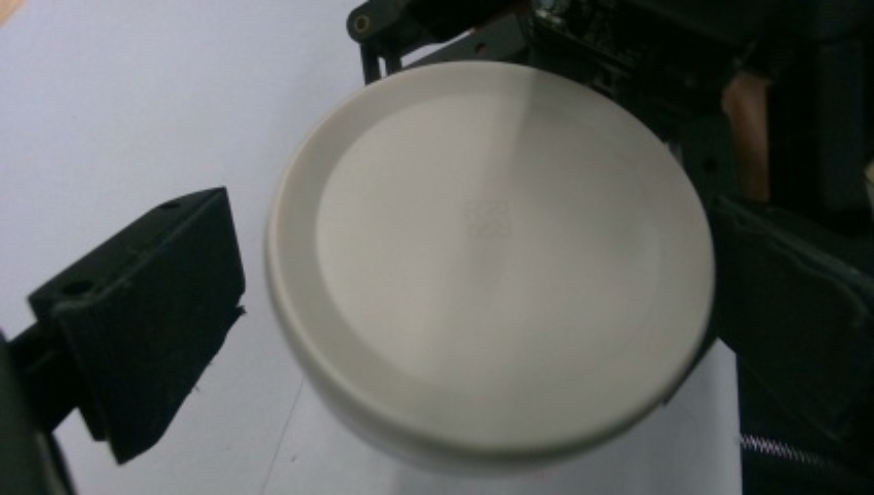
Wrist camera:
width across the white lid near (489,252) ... 7.7 cm
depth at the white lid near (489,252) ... 7.8 cm
